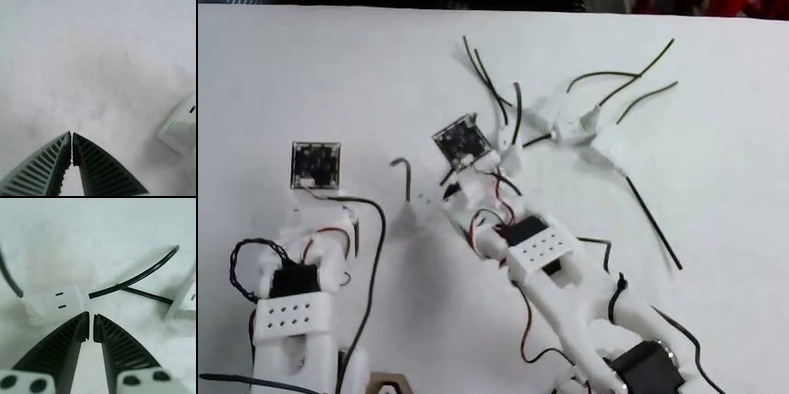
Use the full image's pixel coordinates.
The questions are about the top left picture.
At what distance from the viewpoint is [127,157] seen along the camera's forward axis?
0.530ft

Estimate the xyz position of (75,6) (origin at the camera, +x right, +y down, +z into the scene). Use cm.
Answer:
(-2.1, -8.7, 19.3)

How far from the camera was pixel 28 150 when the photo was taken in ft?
0.535

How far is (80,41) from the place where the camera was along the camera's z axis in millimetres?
185

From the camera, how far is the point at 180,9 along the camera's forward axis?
0.189 metres

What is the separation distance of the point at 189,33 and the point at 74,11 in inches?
4.08

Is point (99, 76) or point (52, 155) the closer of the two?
point (52, 155)

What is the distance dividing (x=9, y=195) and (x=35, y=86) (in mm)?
113

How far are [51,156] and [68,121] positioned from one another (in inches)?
2.61

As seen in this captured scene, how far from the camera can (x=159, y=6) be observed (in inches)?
7.49

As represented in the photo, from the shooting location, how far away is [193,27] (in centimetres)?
18.6

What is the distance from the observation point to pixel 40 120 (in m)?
0.169

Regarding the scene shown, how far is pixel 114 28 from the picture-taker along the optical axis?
0.186 m

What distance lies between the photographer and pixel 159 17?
18.8 cm

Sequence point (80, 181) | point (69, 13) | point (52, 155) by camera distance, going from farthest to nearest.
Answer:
point (69, 13) > point (80, 181) > point (52, 155)

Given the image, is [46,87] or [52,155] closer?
[52,155]

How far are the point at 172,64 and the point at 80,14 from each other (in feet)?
0.304

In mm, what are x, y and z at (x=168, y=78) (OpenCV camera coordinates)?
(58, -16, 176)

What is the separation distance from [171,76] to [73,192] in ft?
0.398

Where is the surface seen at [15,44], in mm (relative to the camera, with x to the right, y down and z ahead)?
(-77, -51, 186)

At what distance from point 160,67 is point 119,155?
0.080 meters

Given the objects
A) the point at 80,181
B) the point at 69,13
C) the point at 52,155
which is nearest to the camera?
the point at 52,155

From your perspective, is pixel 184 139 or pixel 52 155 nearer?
pixel 52 155
